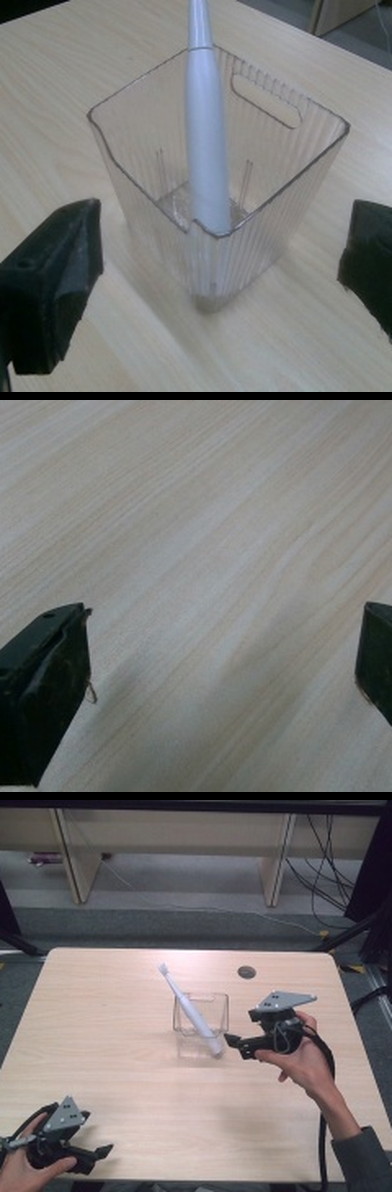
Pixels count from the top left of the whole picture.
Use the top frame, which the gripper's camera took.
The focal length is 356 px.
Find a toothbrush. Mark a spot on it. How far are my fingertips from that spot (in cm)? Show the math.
Where the fingertips would meet: at (218, 216), depth ≈ 11.2 cm
Toothbrush: at (206, 154), depth ≈ 20.8 cm
Ahead = object depth - fingertip depth = 20.8 - 11.2 = 9.6 cm
Right of the fingertips ≈ 0.1 cm
Down from the fingertips ≈ -3.1 cm
Straight-line distance = sqrt(ahead^2 + right^2 + down^2) = sqrt(9.6^2 + 0.1^2 + (-3.1)^2) = 10.1 cm
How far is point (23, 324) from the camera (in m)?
0.07
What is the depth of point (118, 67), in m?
0.41
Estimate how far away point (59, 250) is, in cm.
7.3
